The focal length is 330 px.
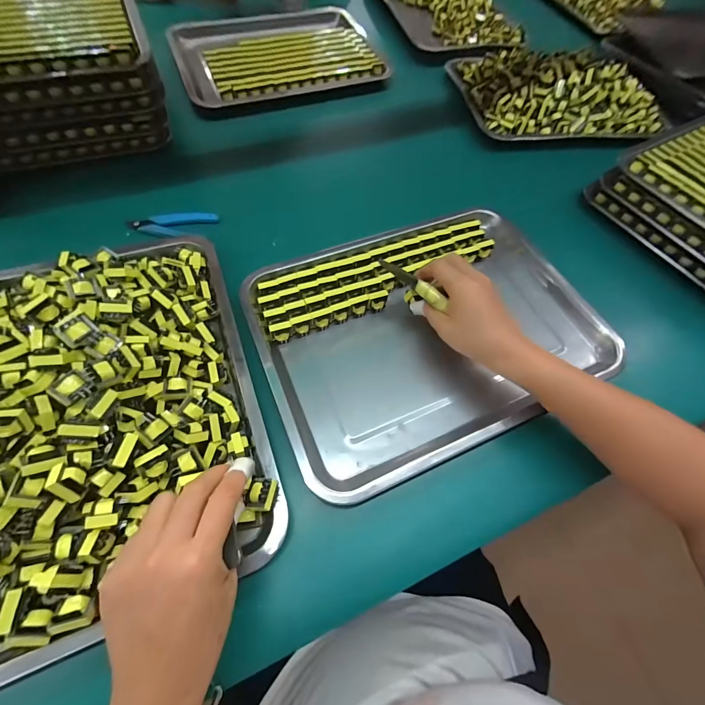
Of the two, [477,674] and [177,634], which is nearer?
[177,634]

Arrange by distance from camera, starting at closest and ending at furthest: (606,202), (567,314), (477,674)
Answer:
1. (477,674)
2. (567,314)
3. (606,202)

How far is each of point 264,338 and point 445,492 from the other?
9.72 inches

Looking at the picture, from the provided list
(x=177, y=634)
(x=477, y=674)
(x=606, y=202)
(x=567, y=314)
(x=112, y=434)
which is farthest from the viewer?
(x=606, y=202)

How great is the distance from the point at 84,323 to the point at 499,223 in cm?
51.5

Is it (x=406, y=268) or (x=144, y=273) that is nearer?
(x=144, y=273)

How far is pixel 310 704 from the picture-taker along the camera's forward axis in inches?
12.21

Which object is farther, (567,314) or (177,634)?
(567,314)

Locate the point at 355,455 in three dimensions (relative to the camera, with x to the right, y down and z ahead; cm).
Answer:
(0.3, 10.3, 32.6)

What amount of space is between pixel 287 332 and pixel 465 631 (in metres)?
0.372

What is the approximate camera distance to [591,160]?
1.704ft

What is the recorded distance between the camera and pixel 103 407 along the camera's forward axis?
0.876 ft

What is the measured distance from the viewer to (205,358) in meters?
0.349

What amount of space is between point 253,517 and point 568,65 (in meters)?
0.871

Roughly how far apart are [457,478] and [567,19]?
1.227 meters

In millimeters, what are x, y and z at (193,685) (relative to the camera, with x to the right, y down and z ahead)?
(-91, 190, 187)

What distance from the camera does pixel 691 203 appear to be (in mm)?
443

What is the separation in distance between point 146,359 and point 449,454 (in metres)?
0.303

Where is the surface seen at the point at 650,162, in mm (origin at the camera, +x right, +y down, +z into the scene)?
(430, -274, 472)

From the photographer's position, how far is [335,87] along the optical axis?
65.1 centimetres

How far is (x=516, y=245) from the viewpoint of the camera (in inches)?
18.98

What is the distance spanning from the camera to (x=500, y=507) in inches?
12.22

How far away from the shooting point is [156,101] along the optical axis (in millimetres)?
490
